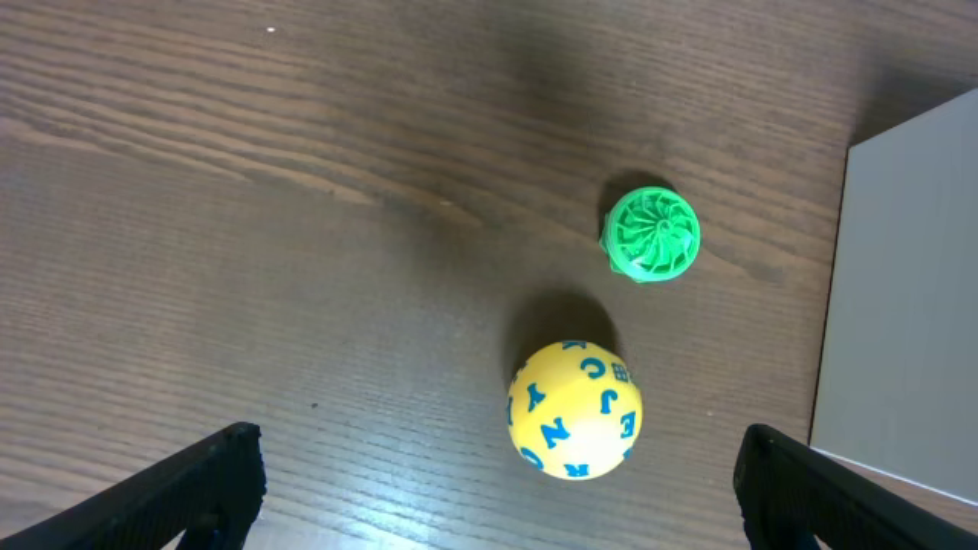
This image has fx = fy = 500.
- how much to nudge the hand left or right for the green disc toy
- right 8.4 cm
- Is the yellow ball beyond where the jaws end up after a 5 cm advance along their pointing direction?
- yes
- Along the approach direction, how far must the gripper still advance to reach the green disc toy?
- 17.5 cm
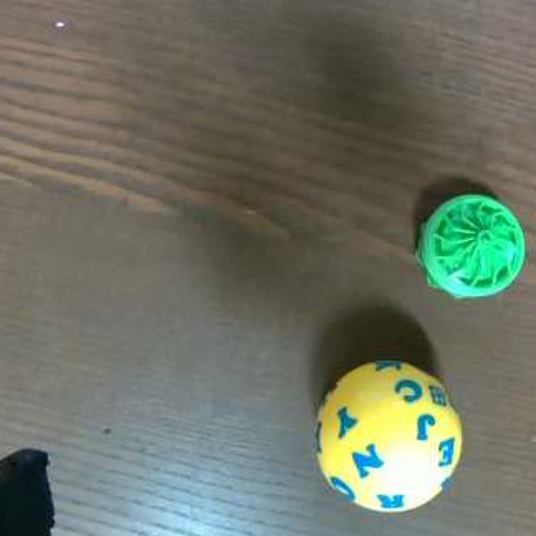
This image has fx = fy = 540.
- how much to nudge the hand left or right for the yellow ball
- right 3.7 cm
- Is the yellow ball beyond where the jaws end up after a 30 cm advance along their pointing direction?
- no
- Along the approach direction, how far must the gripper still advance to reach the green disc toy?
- 17.5 cm
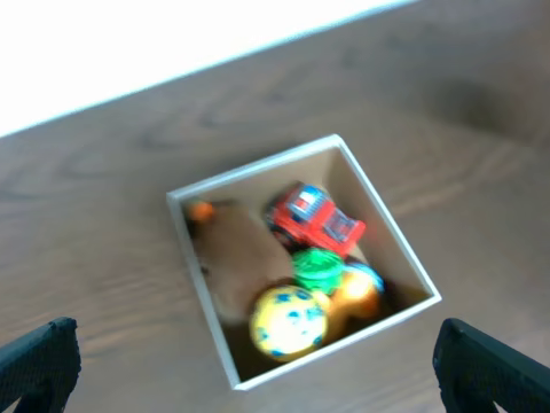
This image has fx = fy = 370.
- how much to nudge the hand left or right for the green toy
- right 6.6 cm
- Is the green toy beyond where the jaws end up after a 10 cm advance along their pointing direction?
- yes
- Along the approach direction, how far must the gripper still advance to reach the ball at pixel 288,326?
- 15.8 cm
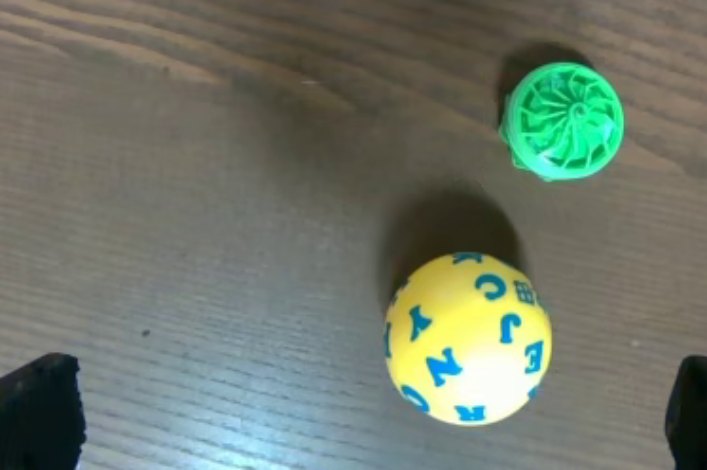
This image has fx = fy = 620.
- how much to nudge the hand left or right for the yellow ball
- right 3.7 cm
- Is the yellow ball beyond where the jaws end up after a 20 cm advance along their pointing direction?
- no
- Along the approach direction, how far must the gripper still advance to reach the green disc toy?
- 17.6 cm
